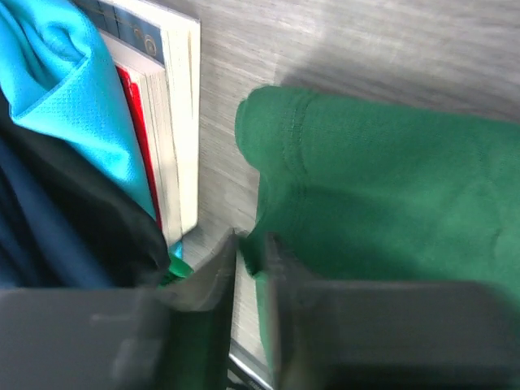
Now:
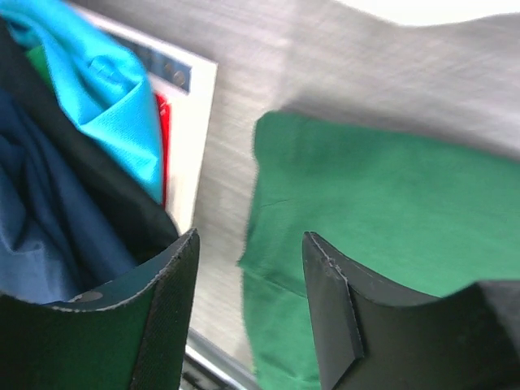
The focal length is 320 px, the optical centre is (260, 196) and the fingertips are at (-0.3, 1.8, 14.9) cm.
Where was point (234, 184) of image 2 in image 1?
[237, 176]
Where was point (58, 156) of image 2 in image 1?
[12, 157]
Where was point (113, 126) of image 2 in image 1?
[63, 115]
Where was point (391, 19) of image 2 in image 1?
out of view
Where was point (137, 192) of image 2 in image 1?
[111, 192]
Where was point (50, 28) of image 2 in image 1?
out of view
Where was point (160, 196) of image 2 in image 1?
[145, 194]
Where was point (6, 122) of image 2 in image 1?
out of view
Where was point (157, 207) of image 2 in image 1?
[136, 209]
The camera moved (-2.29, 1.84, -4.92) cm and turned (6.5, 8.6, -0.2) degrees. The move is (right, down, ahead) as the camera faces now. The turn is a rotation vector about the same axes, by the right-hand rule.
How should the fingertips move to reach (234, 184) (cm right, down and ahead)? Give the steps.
Same point in image 1: (237, 176)
Lens distortion: small
Without the rotation = (237, 176) rotated by (-6.5, -8.6, 0.2) degrees = (188, 212)
Shift in x = 188 − 234 = -46 px
Pixels from centre = 188 − 260 = -72 px
Depth = (focal length × move right − pixels from centre × move ahead) ÷ shift = (320 × (-2.29) − (-72) × (-4.92)) ÷ (-46) = (-732.8 − 354.24) ÷ (-46) = -1087.04 ÷ (-46) = 23.6 cm
Right of the camera = (x − centre x) × depth ÷ focal length = (234 − 260) × 23.6 ÷ 320 = -1.9 cm
Down from the camera = (y − centre y) × depth ÷ focal length = (184 − 196) × 23.6 ÷ 320 = -0.9 cm
From the fingertips = (right, down, depth) − fingertips = (-1.9, -0.9, 23.6) − (-0.3, 1.8, 14.9) = (-1.6, -2.7, 8.7) cm
Would the fingertips close on that exact spot? no
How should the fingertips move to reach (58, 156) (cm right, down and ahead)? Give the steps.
Same point in image 1: (12, 157)
Lens distortion: small
Without the rotation = (12, 157) rotated by (-6.5, -8.6, 0.2) degrees = (-73, 190)
Shift in x = -73 − 58 = -131 px
Pixels from centre = -73 − 260 = -333 px
Depth = (focal length × move right − pixels from centre × move ahead) ÷ shift = (320 × (-2.29) − (-333) × (-4.92)) ÷ (-131) = (-732.8 − 1638.36) ÷ (-131) = -2371.16 ÷ (-131) = 18.1 cm
Right of the camera ≈ -11.6 cm
Down from the camera ≈ -2.3 cm
From the fingertips = (right, down, depth) − fingertips = (-11.6, -2.3, 18.1) − (-0.3, 1.8, 14.9) = (-11.3, -4.1, 3.2) cm
Would the fingertips close on that exact spot? no
